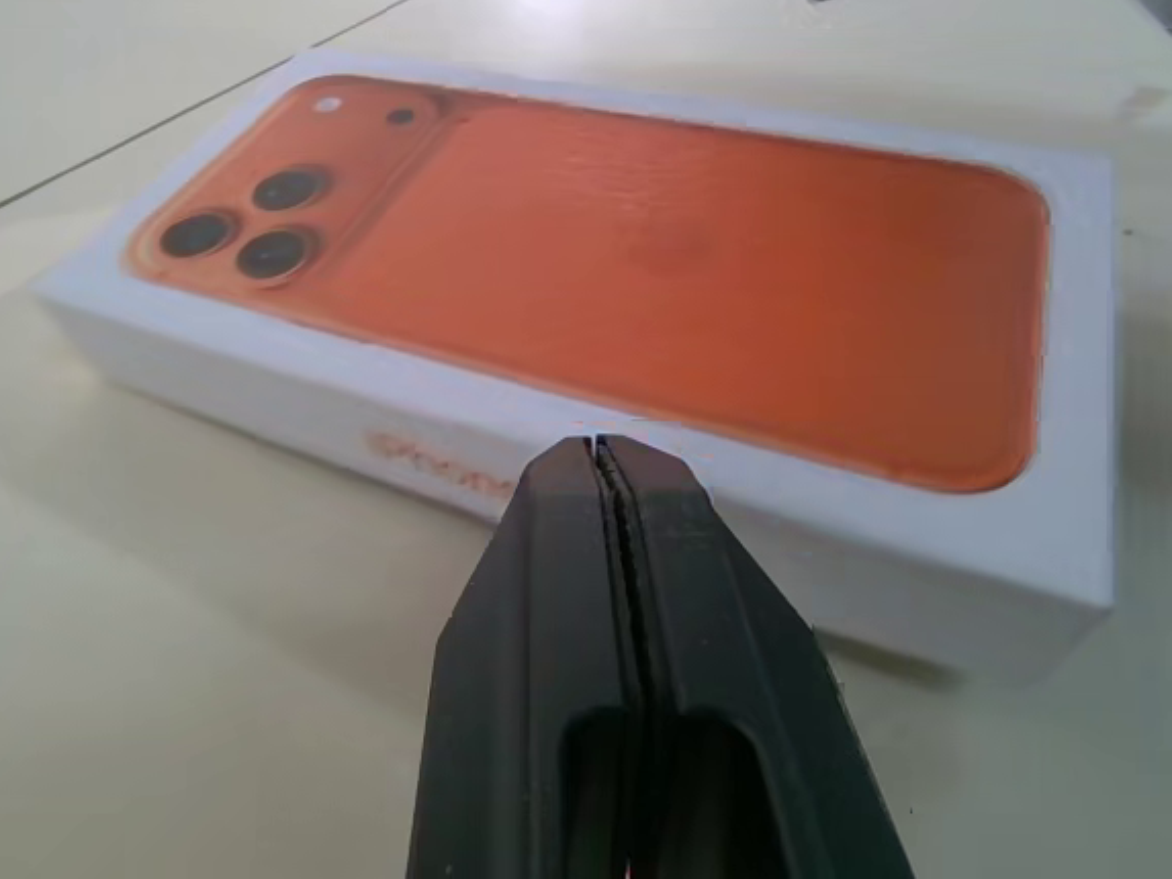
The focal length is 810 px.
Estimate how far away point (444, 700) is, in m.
0.062
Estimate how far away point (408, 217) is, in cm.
16.4
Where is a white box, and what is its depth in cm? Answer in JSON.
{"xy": [988, 581], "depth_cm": 10.0}
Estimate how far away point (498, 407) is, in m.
0.124
